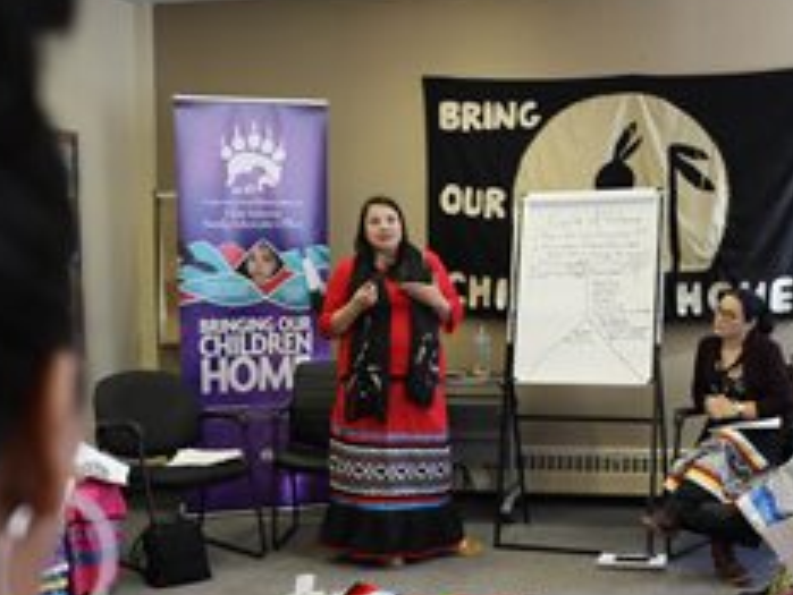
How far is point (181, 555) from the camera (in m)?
4.426
